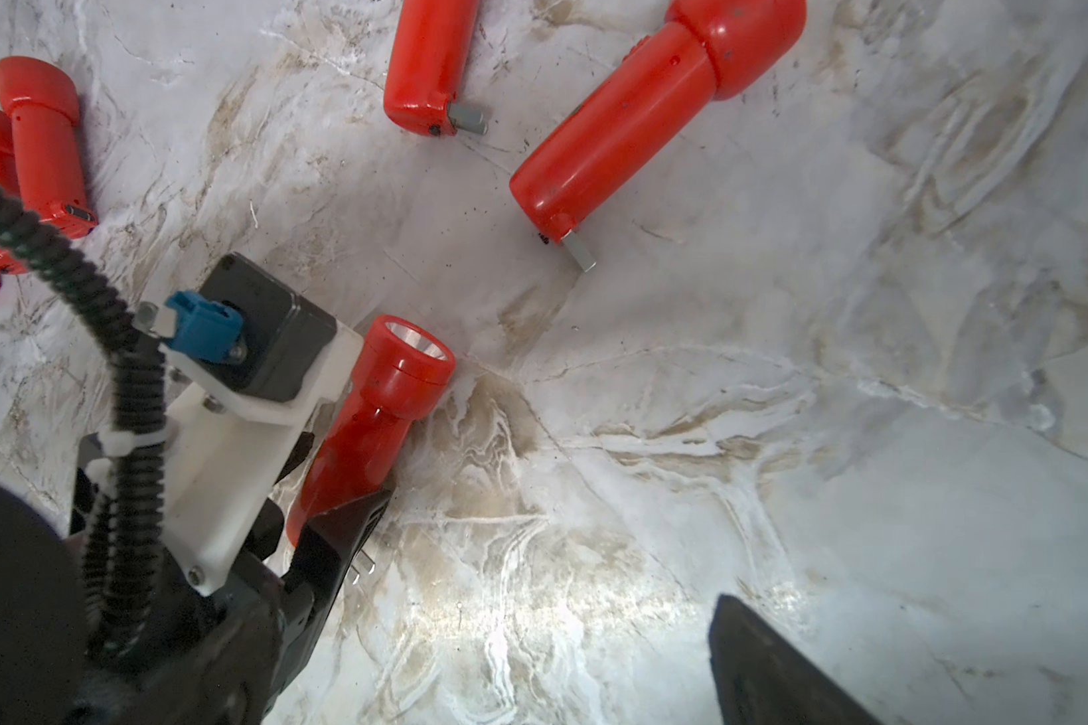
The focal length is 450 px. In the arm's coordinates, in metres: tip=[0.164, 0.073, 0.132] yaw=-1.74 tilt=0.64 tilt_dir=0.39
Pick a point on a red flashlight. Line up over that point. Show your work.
Red flashlight: at (405, 366)
Where the gripper would land: (591, 502)
Offset right in the picture ≈ -0.074 m
Offset up in the picture ≈ 0.057 m
Picture right, in the arm's axes = (cos(yaw), sin(yaw)) = (cos(-1.74), sin(-1.74)) = (-0.168, -0.986)
Picture up, in the arm's axes = (-sin(yaw), cos(yaw)) = (0.986, -0.168)
Move = offset right * picture right + offset up * picture up = -0.074 * (-0.168, -0.986) + 0.057 * (0.986, -0.168) = (0.069, 0.063) m
Goal = tip + move = (0.164, 0.073) + (0.069, 0.063) = (0.233, 0.136) m
Length of the move = sqrt(0.069^2 + 0.063^2) = 0.093 m
Lined up before moving (within 0.02 m)? 0.093 >= 0.02, so no
